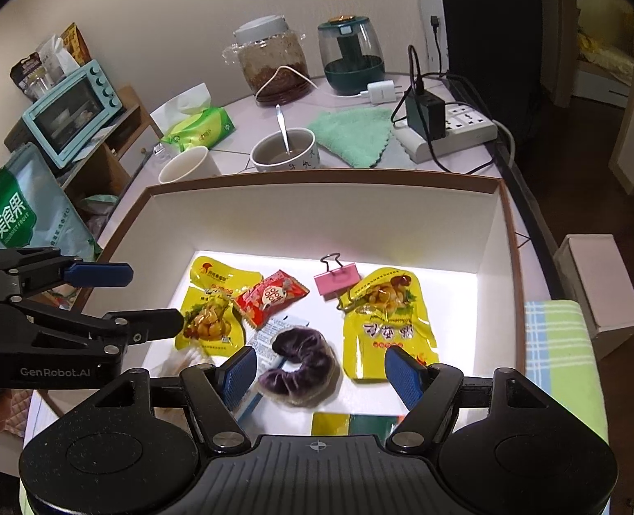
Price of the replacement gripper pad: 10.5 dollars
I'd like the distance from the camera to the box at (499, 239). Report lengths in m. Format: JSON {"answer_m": 0.182}
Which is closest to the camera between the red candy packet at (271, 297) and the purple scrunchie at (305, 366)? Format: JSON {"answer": "purple scrunchie"}
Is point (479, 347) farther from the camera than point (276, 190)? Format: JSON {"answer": false}
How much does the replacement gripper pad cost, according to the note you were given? 10.5 dollars
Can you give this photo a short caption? Your gripper hovers over an open box of snack packets and small household items on a cluttered table.
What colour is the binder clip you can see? Pink
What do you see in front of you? I see an open white box with brown edges holding snack packets, a scrunchie and a binder clip, with cups, a pitcher and a power strip on the table behind it.
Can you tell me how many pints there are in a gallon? There are 8 pints in a gallon.
